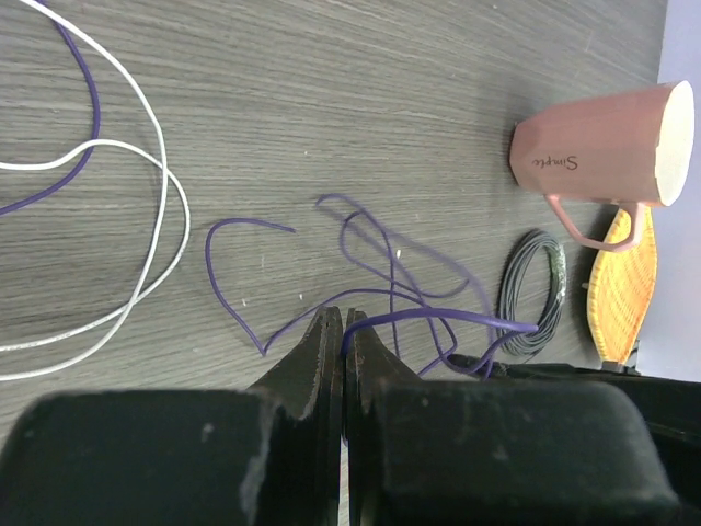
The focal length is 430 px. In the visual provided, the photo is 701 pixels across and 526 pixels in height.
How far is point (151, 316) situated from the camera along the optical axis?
0.19 meters

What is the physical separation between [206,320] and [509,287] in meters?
0.27

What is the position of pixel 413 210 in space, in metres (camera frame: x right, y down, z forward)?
(0.042, -0.037, 0.292)

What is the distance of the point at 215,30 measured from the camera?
0.623 feet

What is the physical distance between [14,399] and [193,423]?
17.6 centimetres

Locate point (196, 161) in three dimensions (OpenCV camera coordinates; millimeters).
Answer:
(-70, -47, 192)

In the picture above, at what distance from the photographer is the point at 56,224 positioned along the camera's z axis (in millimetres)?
161

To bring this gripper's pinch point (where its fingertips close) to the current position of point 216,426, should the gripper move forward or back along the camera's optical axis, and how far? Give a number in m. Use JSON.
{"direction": "back", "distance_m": 0.117}

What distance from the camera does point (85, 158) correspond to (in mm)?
160

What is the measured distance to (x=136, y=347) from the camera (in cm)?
18.6

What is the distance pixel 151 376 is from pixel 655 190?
320mm

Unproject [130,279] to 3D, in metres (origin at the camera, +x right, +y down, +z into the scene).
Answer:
(-0.093, 0.006, 0.181)

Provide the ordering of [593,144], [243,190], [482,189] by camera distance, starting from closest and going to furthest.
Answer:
1. [243,190]
2. [593,144]
3. [482,189]

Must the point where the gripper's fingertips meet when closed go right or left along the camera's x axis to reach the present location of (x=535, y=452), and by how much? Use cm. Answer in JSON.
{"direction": "right", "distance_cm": 1.7}

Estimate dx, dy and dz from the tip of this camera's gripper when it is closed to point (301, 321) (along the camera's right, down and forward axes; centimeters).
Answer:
(-2.5, 1.3, 9.3)

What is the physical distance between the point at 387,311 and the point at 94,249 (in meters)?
0.18

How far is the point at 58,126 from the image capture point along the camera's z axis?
0.516ft

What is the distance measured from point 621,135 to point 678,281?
48.1 centimetres

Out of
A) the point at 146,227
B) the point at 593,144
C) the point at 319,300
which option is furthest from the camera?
the point at 593,144

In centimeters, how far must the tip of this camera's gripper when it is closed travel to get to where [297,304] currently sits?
9.4

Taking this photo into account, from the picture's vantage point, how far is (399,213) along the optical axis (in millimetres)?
283

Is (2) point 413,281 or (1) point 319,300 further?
(2) point 413,281

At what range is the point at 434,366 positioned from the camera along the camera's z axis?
1.081 ft

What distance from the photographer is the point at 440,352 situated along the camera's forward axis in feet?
1.05

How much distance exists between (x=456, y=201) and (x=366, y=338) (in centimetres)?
23.5

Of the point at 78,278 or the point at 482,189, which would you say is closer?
the point at 78,278

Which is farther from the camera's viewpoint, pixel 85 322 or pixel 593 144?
pixel 593 144
